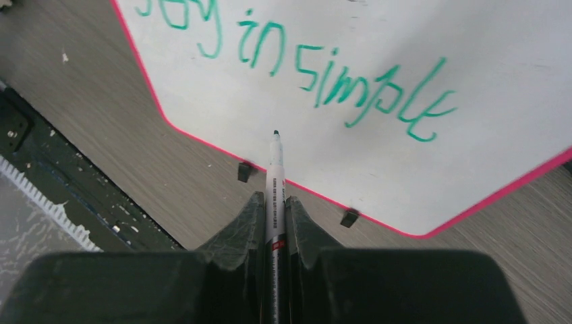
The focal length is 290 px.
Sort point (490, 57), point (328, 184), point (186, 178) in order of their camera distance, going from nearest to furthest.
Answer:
point (490, 57)
point (328, 184)
point (186, 178)

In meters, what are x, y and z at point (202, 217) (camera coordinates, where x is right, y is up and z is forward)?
(-0.117, -0.075, 0.426)

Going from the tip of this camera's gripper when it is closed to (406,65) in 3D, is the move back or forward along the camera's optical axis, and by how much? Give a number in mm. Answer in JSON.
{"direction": "forward", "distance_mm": 22}

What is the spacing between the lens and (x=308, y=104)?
0.774ft

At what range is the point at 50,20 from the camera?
0.418 metres

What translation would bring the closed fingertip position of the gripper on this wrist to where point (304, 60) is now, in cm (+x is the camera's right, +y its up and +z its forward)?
(1.8, 9.1, 5.3)

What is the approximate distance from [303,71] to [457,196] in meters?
0.167

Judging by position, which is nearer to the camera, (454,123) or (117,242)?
(454,123)

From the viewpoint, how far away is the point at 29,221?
0.490 m

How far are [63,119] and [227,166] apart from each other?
275mm

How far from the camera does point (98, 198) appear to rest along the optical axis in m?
0.454

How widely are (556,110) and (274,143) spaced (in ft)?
0.499

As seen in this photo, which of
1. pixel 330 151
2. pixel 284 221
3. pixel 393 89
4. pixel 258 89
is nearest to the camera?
pixel 284 221

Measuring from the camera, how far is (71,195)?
18.16 inches

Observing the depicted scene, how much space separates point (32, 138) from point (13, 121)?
36 millimetres

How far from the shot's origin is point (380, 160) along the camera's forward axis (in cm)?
25.3

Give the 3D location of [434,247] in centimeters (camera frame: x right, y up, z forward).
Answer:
(19.0, -10.3, 36.4)

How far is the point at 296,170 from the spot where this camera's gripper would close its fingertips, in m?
0.182

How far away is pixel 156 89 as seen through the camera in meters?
0.322

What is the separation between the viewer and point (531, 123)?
16.5cm

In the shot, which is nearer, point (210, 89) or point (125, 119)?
point (210, 89)

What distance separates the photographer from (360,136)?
240 mm

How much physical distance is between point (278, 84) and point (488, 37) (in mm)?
137

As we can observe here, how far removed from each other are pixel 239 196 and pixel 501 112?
1.024 ft

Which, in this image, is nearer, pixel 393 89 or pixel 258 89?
pixel 393 89

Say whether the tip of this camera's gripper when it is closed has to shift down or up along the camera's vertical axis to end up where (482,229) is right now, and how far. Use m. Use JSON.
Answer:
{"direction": "down", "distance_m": 0.059}

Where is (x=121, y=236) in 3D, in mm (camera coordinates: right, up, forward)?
(-254, -112, 459)
